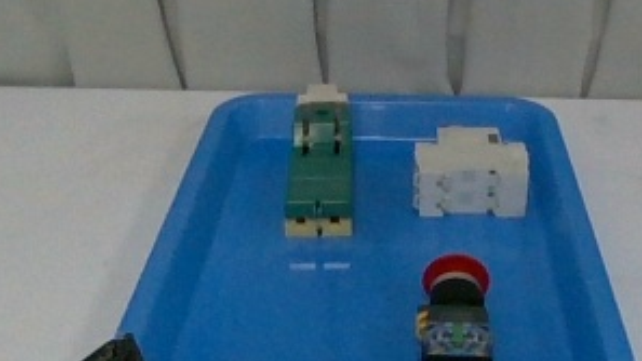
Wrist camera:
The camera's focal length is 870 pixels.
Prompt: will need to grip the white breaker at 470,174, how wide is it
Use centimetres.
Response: 7.5

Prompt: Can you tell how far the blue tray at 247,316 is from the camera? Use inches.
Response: 19.8

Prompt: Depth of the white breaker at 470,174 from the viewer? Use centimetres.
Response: 57.7

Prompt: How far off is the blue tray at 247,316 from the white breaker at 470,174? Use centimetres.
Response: 17.5

